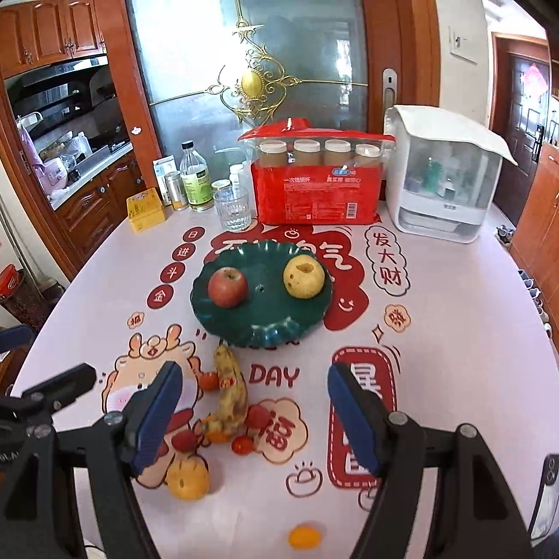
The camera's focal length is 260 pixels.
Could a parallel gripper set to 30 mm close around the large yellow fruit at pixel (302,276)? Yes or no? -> no
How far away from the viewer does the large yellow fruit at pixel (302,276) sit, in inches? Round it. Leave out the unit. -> 16
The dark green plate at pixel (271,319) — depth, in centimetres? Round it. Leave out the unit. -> 42
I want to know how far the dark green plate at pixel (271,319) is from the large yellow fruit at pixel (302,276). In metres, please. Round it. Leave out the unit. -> 0.08
